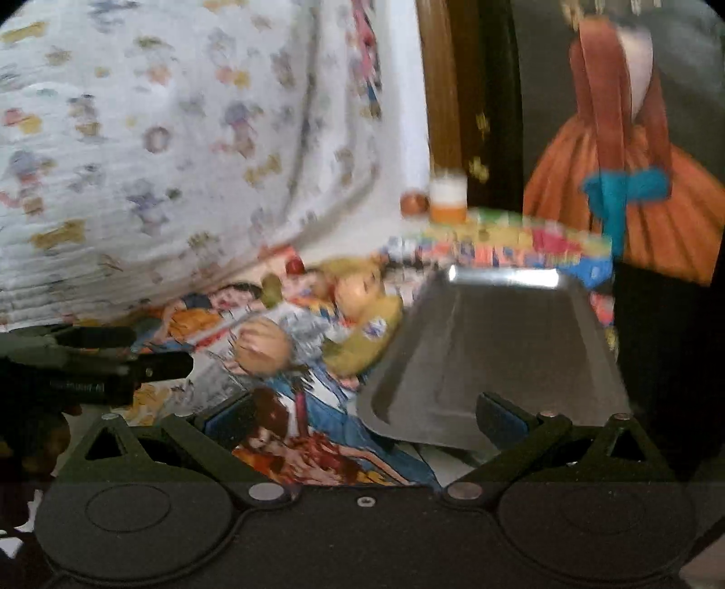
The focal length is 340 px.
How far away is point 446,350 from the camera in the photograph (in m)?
0.314

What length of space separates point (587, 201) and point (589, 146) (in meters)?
0.149

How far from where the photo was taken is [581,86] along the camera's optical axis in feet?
1.889

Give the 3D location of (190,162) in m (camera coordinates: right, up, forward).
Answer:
(-0.230, 0.196, 0.370)

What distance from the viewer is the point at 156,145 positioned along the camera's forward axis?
1.069 ft

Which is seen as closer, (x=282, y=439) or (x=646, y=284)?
(x=282, y=439)

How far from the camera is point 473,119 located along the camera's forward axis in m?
0.705

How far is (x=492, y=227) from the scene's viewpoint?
0.646m

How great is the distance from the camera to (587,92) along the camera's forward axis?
1.885 feet

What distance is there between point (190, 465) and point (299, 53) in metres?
0.584

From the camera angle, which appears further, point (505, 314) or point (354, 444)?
point (505, 314)

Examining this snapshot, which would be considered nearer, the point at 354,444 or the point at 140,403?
the point at 354,444

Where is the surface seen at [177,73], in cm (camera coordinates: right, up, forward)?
(-24.4, 31.0, 30.6)

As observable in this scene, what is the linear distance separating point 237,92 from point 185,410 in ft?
1.367

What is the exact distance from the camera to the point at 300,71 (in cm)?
44.1

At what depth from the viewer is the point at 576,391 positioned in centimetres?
23.3

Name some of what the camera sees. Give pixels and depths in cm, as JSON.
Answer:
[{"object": "grey metal rectangular tray", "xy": [499, 345], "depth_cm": 30.9}]

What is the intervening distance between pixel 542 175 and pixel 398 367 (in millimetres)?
775
